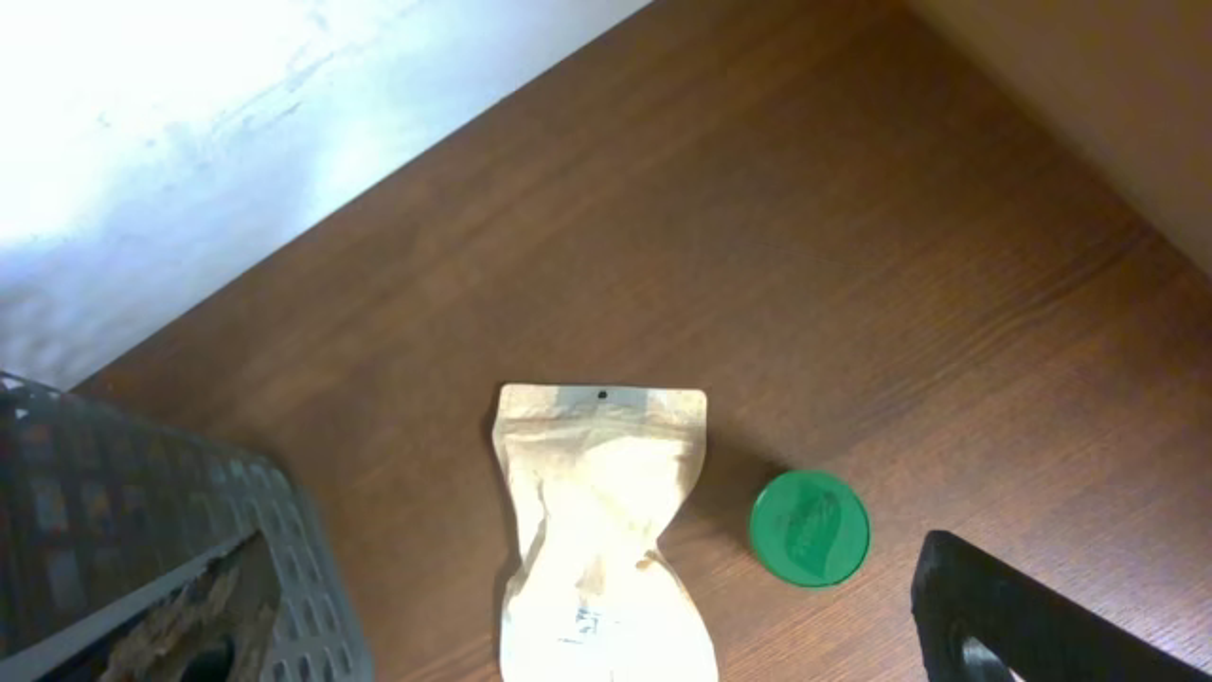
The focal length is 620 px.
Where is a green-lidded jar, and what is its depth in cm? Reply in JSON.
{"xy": [809, 527], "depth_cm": 34.6}
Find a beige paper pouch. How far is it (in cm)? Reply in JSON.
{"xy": [599, 444], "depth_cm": 43.1}
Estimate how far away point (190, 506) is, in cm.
34.6
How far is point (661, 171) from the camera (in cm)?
52.1
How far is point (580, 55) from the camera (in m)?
0.571
